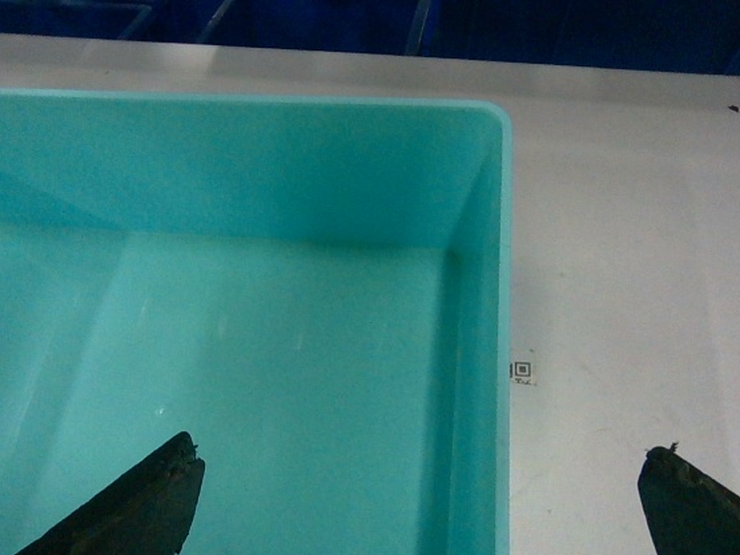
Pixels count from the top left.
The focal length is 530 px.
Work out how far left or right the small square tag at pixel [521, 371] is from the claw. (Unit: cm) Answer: 6.5 right
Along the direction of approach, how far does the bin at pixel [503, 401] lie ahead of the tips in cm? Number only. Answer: 5.4
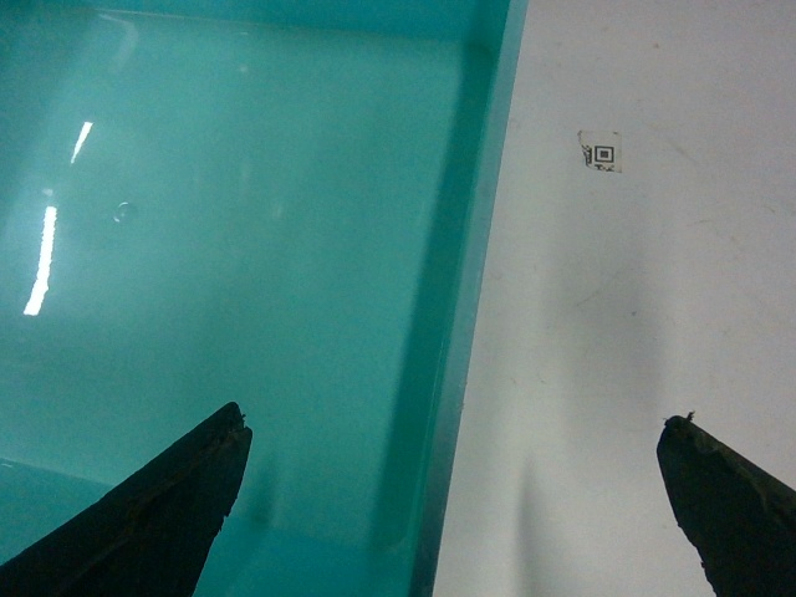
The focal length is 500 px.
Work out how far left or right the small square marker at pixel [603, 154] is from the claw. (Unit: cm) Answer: 7.3 right
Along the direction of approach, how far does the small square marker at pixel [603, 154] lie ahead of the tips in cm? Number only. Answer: 14.0
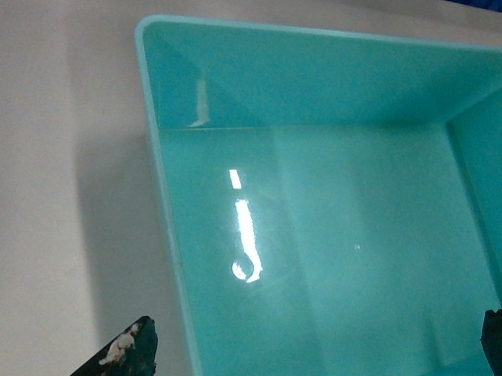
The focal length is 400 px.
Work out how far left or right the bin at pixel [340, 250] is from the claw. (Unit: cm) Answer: 3.2 right
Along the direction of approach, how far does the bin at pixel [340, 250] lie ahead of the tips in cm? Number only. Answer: 19.0
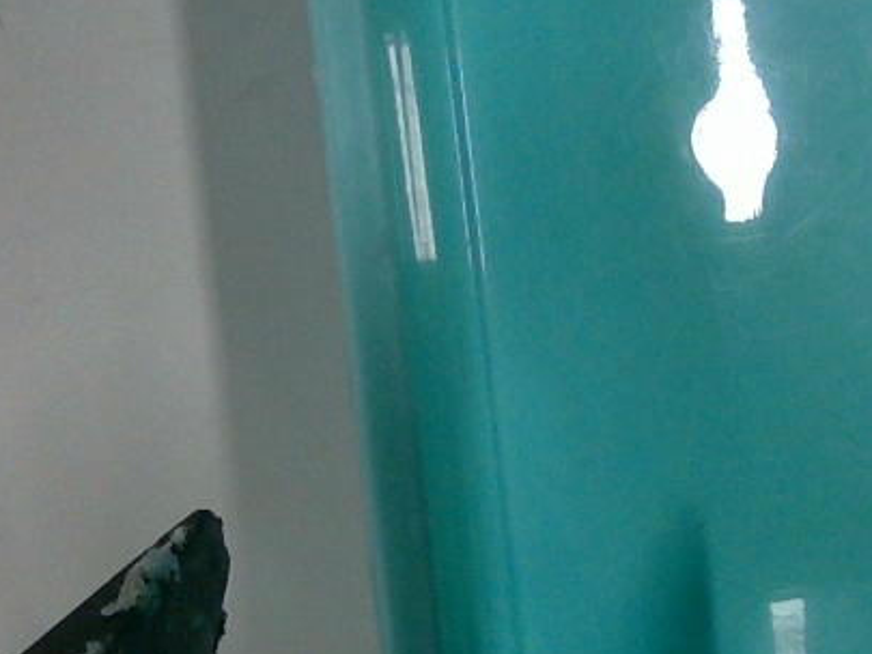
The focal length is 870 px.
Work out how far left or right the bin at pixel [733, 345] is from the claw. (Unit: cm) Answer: 3.1 right
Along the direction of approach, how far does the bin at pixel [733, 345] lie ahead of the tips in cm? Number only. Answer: 6.1
